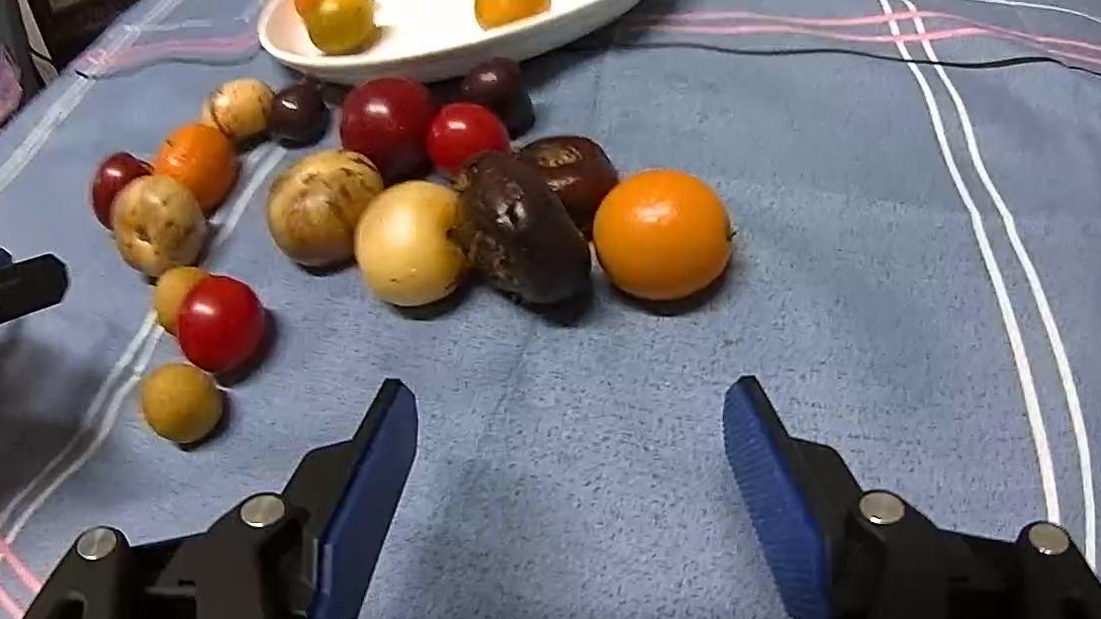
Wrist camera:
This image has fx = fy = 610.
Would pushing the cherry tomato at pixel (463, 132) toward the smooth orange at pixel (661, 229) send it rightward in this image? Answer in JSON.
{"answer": "yes"}
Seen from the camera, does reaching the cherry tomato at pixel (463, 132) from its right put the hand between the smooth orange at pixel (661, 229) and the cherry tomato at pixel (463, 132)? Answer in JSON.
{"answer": "yes"}
